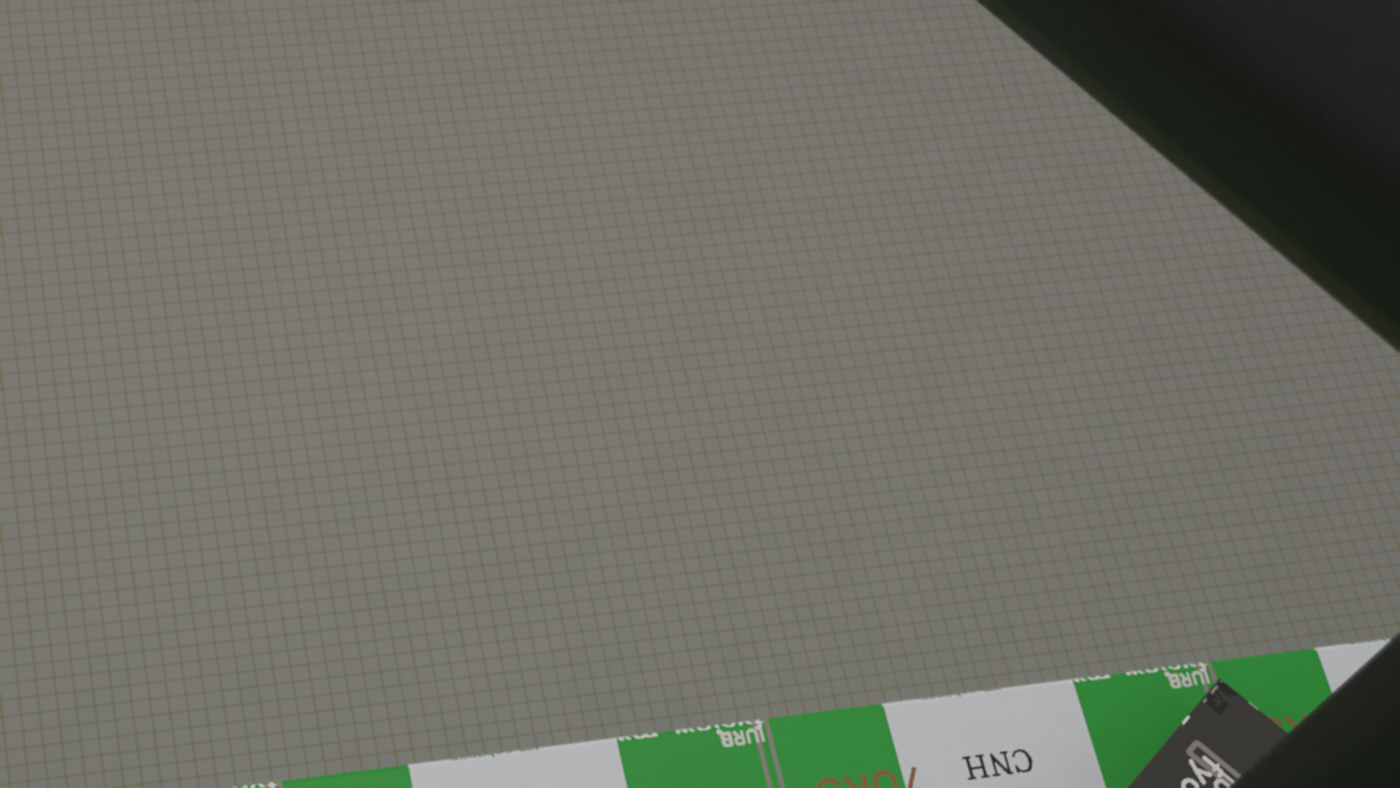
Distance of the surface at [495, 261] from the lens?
2.06 m or so.
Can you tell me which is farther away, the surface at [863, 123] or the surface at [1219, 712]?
The more distant is the surface at [863, 123].
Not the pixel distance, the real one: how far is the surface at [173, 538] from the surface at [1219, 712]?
Around 1.13 m.
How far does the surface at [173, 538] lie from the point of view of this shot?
I'd estimate 1.89 m.
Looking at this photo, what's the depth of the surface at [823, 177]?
2.16 m, roughly.
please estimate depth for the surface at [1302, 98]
Depth: 0.24 m.
